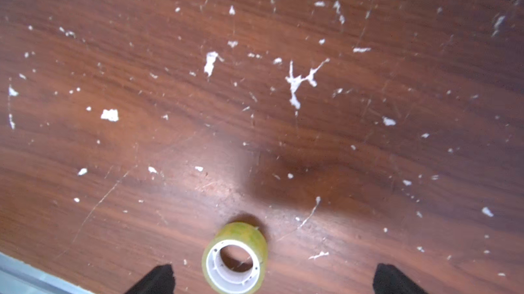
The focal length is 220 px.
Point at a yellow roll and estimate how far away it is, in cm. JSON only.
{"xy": [236, 285], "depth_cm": 14.9}
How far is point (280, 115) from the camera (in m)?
0.14
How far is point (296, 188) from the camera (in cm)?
15.0
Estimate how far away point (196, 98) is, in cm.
15.2
